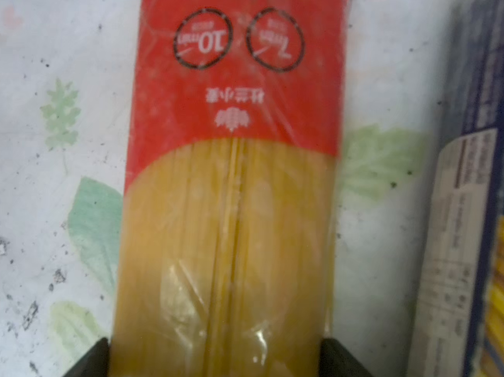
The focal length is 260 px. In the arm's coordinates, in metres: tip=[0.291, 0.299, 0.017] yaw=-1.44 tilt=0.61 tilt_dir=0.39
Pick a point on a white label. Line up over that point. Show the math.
White label: at (466, 157)
Spot straight below the gripper: (218, 351)
Gap right in the image ~ 0.079 m
Gap up in the image ~ 0.063 m
Image right, in the arm's axes = (cos(yaw), sin(yaw)) = (cos(-1.44), sin(-1.44)) = (0.130, -0.991)
Image up, in the arm's axes = (-sin(yaw), cos(yaw)) = (0.991, 0.130)
Move = gap right * image right + gap up * image up = 0.079 * (0.130, -0.991) + 0.063 * (0.991, 0.130) = (0.073, -0.070) m
Goal = tip + move = (0.291, 0.299) + (0.073, -0.070) = (0.364, 0.229) m
Length of the move = sqrt(0.073**2 + (-0.070)**2) = 0.101 m
Lined up before the move (within 0.02 m)? 0.101 >= 0.02, so no
